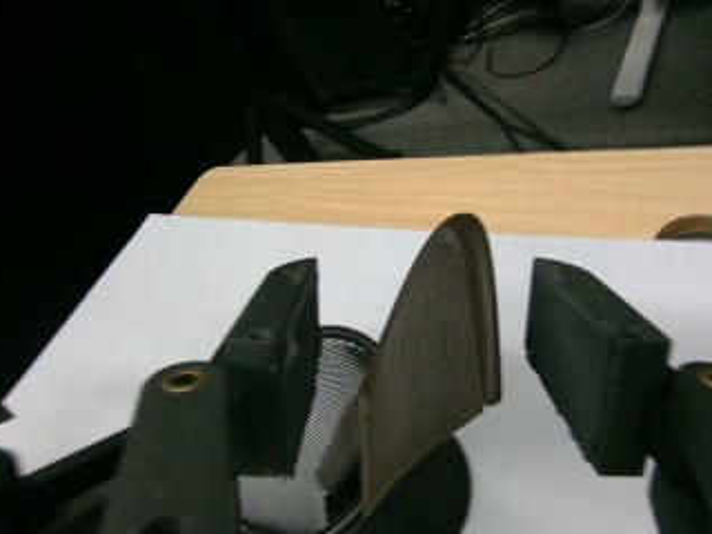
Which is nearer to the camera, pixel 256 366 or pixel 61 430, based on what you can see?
pixel 256 366

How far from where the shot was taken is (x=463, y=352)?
0.275 ft

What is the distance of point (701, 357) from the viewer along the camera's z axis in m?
0.22

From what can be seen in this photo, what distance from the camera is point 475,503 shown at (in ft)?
0.77

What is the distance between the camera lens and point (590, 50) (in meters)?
1.39

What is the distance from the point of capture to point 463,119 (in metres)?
1.48

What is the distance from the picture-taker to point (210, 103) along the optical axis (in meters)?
1.51

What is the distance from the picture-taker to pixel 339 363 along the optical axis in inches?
8.46

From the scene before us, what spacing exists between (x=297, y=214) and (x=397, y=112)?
126.8 cm

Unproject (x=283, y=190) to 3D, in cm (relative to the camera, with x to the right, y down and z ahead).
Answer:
(-7.6, -8.2, 52.1)

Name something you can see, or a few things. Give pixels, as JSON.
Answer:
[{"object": "cup", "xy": [325, 377]}]

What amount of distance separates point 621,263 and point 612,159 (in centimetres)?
11.3

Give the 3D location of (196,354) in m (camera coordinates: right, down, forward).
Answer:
(-0.127, 0.071, 0.397)

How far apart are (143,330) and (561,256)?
362 millimetres

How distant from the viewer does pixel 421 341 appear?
108 mm

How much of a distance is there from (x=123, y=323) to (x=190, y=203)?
18.3cm

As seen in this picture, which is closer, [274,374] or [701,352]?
[274,374]

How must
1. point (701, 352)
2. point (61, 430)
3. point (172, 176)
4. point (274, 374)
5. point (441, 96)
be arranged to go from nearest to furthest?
1. point (274, 374)
2. point (701, 352)
3. point (61, 430)
4. point (172, 176)
5. point (441, 96)
